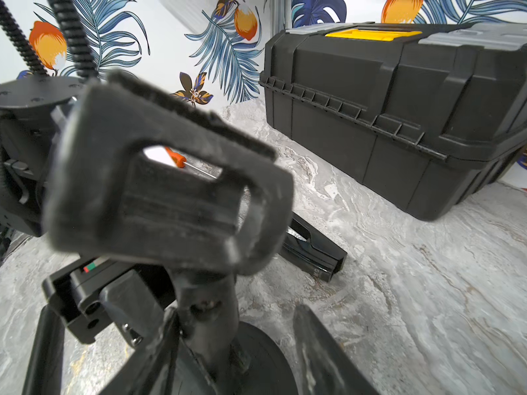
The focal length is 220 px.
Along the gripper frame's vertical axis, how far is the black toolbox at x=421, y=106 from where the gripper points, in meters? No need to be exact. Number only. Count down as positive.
-0.06
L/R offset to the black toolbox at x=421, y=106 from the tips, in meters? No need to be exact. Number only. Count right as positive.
+0.20
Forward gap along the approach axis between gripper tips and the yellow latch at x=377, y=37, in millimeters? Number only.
302
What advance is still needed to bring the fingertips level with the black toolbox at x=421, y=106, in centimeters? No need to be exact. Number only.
20
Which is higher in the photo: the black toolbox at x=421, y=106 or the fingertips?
the black toolbox at x=421, y=106
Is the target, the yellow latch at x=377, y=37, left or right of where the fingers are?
right
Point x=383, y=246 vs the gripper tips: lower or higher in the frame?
higher
